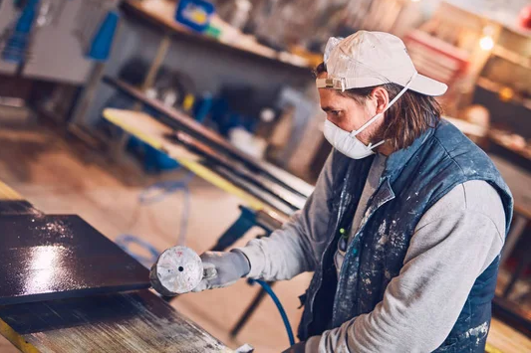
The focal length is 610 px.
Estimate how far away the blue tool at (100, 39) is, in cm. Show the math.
Edge pixels: (111, 10), (96, 60)
True size parallel to the image plane ≈ 41.4 cm
Size in pixels = sqrt((111 - 96)^2 + (60 - 10)^2) = 52 px
Distance from the camera = focal length * true size / size in pixels = 610 * 41.4 / 52 = 485.7 cm
